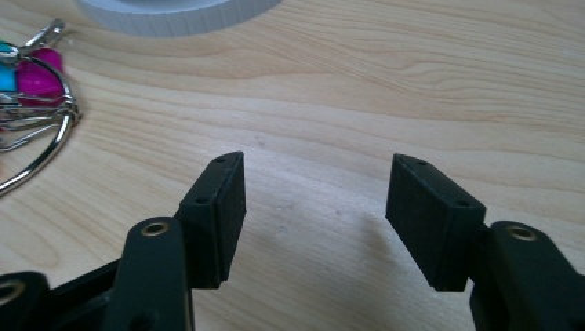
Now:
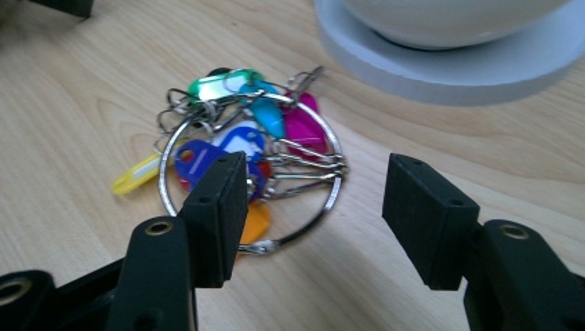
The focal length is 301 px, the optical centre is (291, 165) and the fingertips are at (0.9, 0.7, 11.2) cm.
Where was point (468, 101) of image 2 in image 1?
[202, 26]
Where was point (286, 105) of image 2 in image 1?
[13, 60]
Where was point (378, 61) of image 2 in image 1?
[111, 4]
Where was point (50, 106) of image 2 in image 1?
out of view
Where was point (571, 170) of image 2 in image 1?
[282, 64]
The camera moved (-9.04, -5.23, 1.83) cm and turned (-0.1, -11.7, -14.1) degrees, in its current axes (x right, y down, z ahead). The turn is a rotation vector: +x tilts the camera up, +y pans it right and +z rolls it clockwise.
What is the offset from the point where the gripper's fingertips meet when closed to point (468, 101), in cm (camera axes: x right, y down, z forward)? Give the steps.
In image 1: (202, 26)
Lens distortion: small
Without the rotation = (202, 26) rotated by (0.1, 11.7, 14.1) degrees = (300, 19)
Disparity in x = 300 - 468 = -168 px
Pixels from centre = 300 - 291 = 9 px
Depth = (focal length × move right - pixels from centre × move ahead) / disparity = (301 × (-9.04) - 9 × 1.83) / (-168) = (-2721.04 - 16.47) / (-168) = -2737.51 / (-168) = 16.3 cm
Right of the camera = (x - centre x) × depth / focal length = (468 - 291) × 16.3 / 301 = 9.6 cm
Down from the camera = (y - centre y) × depth / focal length = (101 - 165) × 16.3 / 301 = -3.5 cm
From the fingertips = (right, down, depth) - fingertips = (9.6, -3.5, 16.3) - (0.9, 0.7, 11.2) = (8.7, -4.2, 5.1) cm
Would the fingertips close on that exact spot? no
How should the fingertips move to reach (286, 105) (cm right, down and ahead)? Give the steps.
In image 1: (13, 60)
Lens distortion: small
Without the rotation = (13, 60) rotated by (0.1, 11.7, 14.1) degrees = (137, 25)
Disparity in x = 137 - 286 = -149 px
Pixels from centre = 137 - 291 = -154 px
Depth = (focal length × move right - pixels from centre × move ahead) / disparity = (301 × (-9.04) - (-154) × 1.83) / (-149) = (-2721.04 - (-281.82)) / (-149) = -2439.22 / (-149) = 16.4 cm
Right of the camera = (x - centre x) × depth / focal length = (286 - 291) × 16.4 / 301 = -0.3 cm
Down from the camera = (y - centre y) × depth / focal length = (105 - 165) × 16.4 / 301 = -3.3 cm
From the fingertips = (right, down, depth) - fingertips = (-0.3, -3.3, 16.4) - (0.9, 0.7, 11.2) = (-1.2, -4.0, 5.2) cm
Would the fingertips close on that exact spot? no
